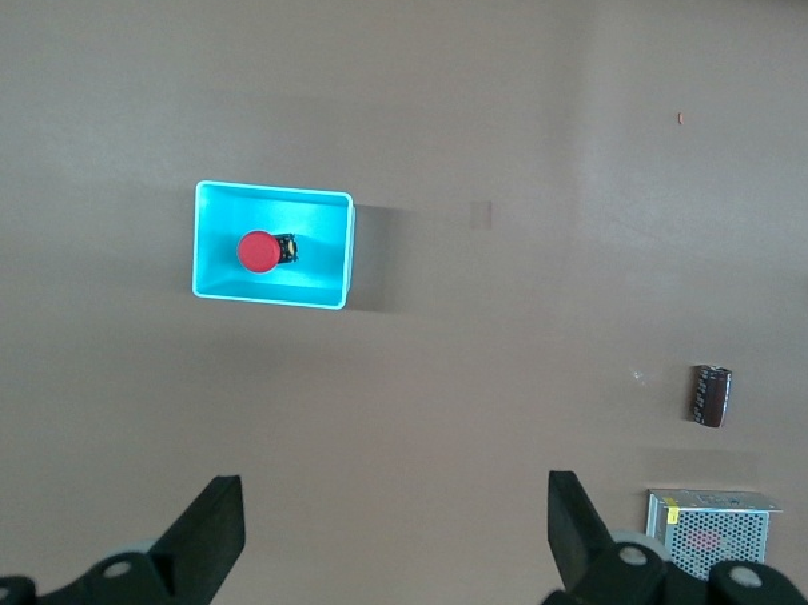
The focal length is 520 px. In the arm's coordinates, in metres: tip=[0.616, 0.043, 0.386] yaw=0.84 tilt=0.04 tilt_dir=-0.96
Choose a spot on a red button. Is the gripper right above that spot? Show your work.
Red button: at (259, 251)
Going straight down, the gripper lands at: (425, 303)
Offset right in the image ≈ -0.150 m
Offset up in the image ≈ 0.061 m
Image right, in the arm's axes = (cos(yaw), sin(yaw)) = (cos(0.84), sin(0.84)) = (0.667, 0.745)
Image up, in the arm's axes = (-sin(yaw), cos(yaw)) = (-0.745, 0.667)
Move = offset right × image right + offset up × image up = -0.150 × (0.667, 0.745) + 0.061 × (-0.745, 0.667) = (-0.145, -0.071) m
Target = tip + move = (0.616, 0.043) + (-0.145, -0.071) = (0.471, -0.028) m
Distance to move = √((-0.145)² + (-0.071)²) = 0.161 m
Lined up (within 0.02 m)? 0.161 ≥ 0.02, so no
